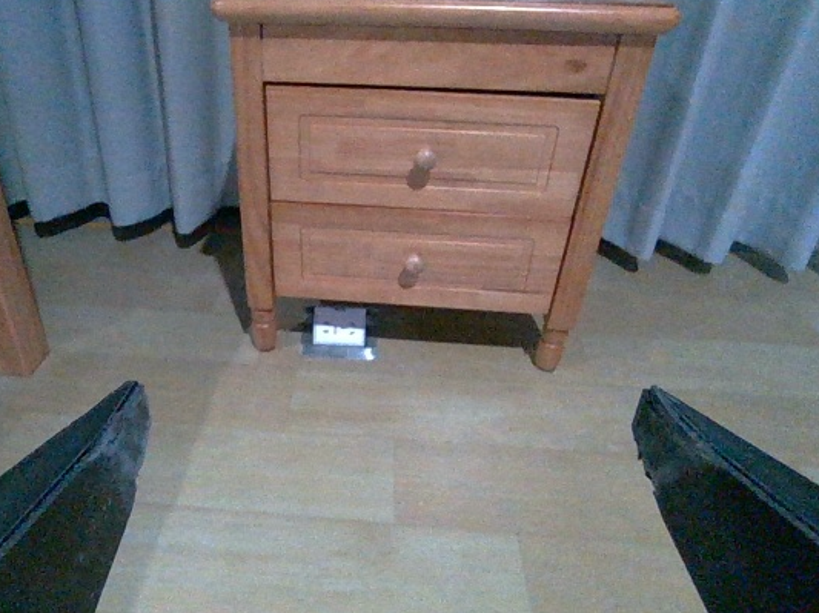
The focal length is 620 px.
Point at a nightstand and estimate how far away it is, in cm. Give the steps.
Position in the image: (435, 119)
Opposite edges: (238, 152), (617, 173)
Span in the image = √((617 − 238)² + (173 − 152)²) = 380 px
Actual span ≈ 42.5 cm
Distance = focal length × actual span ÷ span in the image = 620 × 42.5 ÷ 380 = 69.3 cm
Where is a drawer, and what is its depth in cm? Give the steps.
Position in the image: (477, 152)
Opposite edges: (270, 144), (586, 160)
Span in the image = √((586 − 270)² + (160 − 144)²) = 316 px
Actual span ≈ 35.4 cm
Distance = focal length × actual span ÷ span in the image = 620 × 35.4 ÷ 316 = 69.5 cm
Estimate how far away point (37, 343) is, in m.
0.86
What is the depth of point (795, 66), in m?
0.85
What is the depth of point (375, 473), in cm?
72.6
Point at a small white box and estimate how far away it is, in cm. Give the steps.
Position in the image: (340, 326)
Opposite edges: (312, 325), (364, 325)
Span in the image = 364 − 312 = 52 px
Actual span ≈ 7.9 cm
Distance = focal length × actual span ÷ span in the image = 620 × 7.9 ÷ 52 = 94.2 cm
